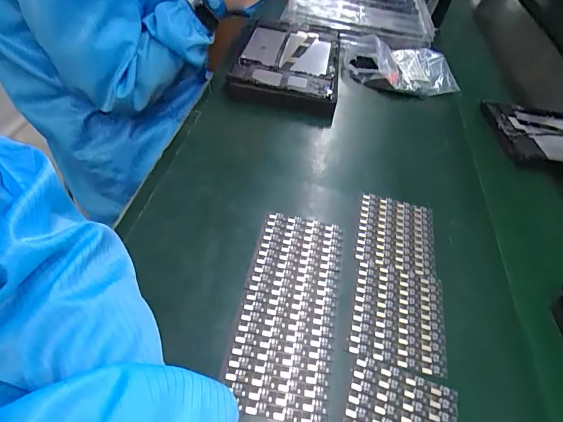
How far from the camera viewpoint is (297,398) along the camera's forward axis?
30.1 centimetres

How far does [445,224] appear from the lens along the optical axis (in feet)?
1.483

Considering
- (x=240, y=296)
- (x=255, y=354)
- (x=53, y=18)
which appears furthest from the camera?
(x=53, y=18)

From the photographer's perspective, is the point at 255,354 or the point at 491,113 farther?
the point at 491,113

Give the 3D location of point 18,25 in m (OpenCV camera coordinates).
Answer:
(-0.371, -0.261, 0.572)

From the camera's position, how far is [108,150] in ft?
2.258

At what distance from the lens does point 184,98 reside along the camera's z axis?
0.807 meters

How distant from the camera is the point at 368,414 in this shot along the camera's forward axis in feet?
0.981

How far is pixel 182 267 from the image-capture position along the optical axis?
1.200ft

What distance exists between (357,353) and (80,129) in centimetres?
61.0

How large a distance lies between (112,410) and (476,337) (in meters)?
0.300

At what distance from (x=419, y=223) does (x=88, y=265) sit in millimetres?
338

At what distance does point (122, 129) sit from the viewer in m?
0.674

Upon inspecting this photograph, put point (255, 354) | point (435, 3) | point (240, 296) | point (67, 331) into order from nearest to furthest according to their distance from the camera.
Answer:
point (67, 331), point (255, 354), point (240, 296), point (435, 3)

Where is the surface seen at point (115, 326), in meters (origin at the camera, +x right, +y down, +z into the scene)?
(-0.105, 0.074, 0.258)

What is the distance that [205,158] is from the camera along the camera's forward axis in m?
0.488

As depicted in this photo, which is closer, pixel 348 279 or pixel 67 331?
pixel 67 331

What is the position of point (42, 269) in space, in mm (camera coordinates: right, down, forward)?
(-154, 37, 261)

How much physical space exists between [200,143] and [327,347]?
0.983ft

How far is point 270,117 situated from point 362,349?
0.345 m

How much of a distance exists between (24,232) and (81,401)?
107 millimetres

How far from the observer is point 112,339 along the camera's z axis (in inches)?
9.91

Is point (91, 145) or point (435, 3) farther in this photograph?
point (435, 3)
